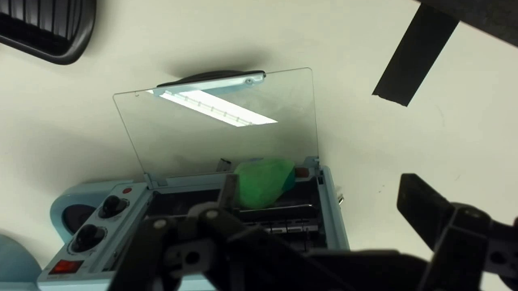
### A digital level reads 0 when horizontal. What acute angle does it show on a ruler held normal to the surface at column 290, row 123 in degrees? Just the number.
90

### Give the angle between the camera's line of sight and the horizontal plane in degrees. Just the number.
61

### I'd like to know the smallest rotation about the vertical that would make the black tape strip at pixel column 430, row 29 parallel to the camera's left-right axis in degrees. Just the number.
72

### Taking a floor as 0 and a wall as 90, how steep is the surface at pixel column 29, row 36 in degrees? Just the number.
61

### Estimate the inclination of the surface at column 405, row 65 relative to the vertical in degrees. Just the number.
89

